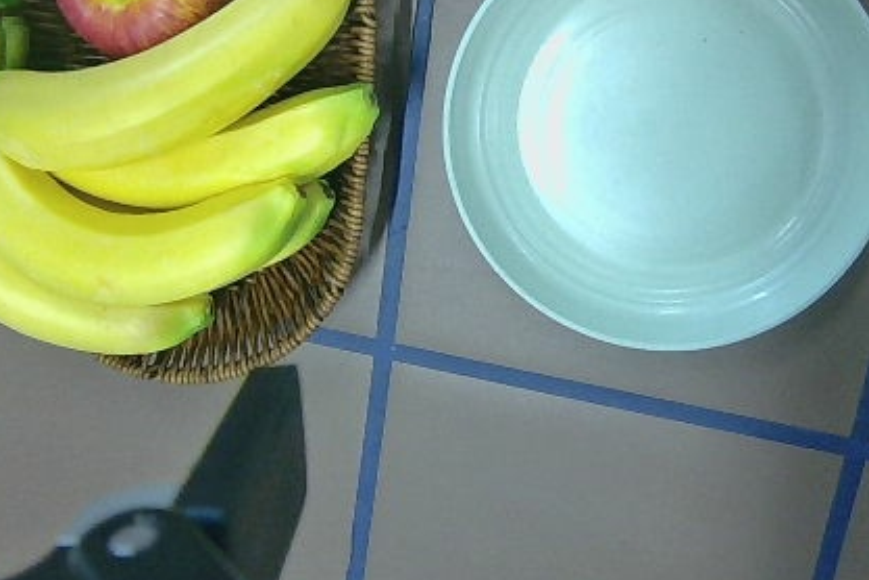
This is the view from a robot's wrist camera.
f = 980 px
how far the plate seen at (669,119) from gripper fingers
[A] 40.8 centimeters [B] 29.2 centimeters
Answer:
B
